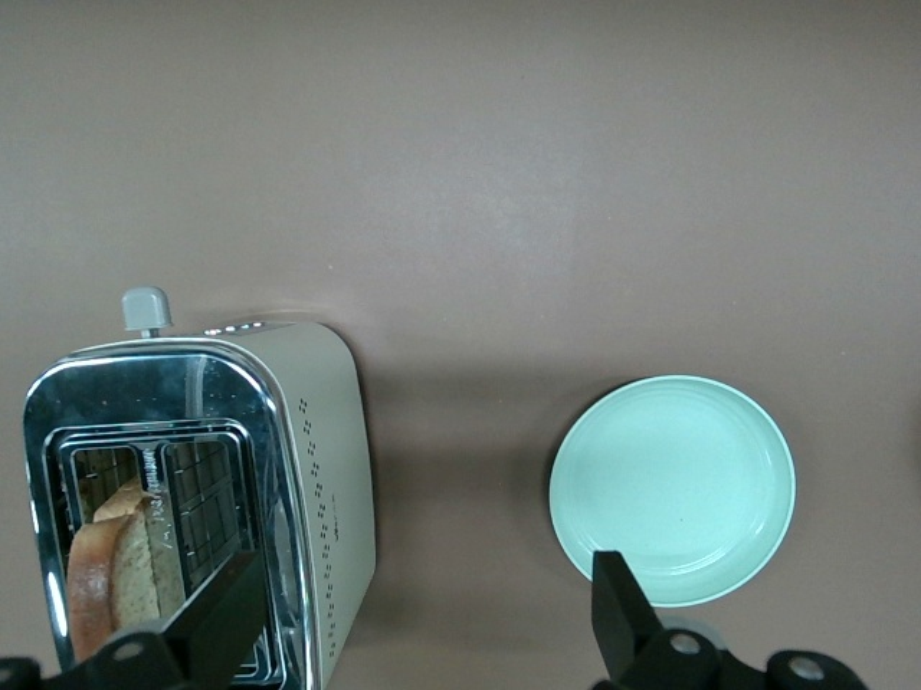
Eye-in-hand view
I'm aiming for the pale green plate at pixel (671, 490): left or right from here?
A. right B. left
A

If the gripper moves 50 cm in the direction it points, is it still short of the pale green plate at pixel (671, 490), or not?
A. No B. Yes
A

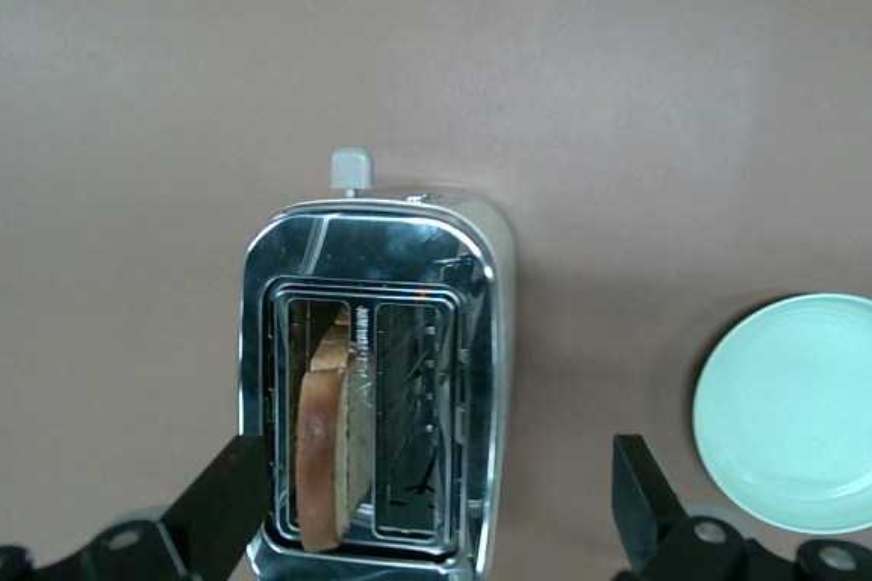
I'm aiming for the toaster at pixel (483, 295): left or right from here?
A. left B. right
B

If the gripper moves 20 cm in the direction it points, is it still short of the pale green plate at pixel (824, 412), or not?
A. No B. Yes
B

